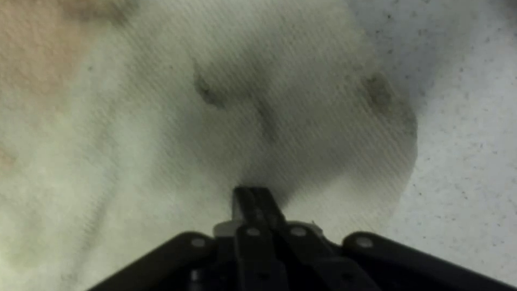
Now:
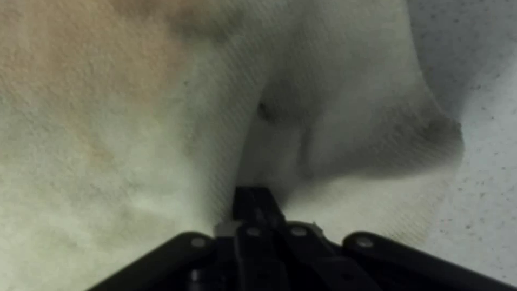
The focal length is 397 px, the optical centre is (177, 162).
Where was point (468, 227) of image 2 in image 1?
hidden
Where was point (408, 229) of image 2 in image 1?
hidden
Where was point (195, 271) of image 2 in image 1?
on the gripper
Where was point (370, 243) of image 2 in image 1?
on the gripper
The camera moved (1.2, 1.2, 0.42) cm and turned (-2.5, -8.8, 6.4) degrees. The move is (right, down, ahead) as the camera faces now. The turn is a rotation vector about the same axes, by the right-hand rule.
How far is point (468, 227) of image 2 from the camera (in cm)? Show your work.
Match in image 1: hidden, so can't triangulate
Depth by eye ≈ 19.0 cm
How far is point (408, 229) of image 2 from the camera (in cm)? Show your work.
Match in image 1: hidden, so can't triangulate
Depth by eye ≈ 17.7 cm
